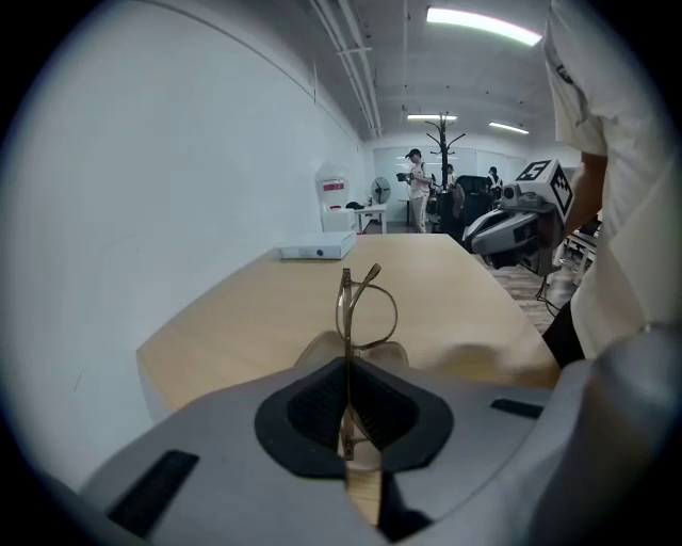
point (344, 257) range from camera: 25 inches
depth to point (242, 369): 10 inches
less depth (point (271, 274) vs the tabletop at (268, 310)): The tabletop at (268, 310)
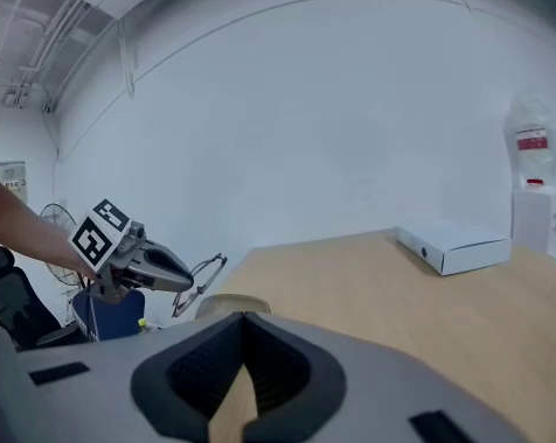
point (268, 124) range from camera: 32 inches
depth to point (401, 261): 18 inches
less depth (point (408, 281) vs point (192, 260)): Point (408, 281)
